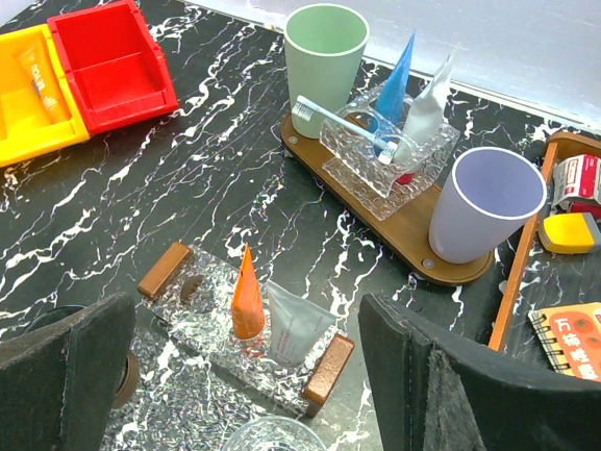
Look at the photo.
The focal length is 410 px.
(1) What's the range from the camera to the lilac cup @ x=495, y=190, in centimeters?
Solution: 38.2
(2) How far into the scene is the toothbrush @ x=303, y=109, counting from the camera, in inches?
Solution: 14.7
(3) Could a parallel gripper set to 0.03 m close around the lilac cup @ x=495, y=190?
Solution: no
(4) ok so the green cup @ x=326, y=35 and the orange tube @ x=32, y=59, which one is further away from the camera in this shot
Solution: orange tube
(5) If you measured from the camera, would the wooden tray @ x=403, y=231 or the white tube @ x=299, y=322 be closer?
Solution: white tube
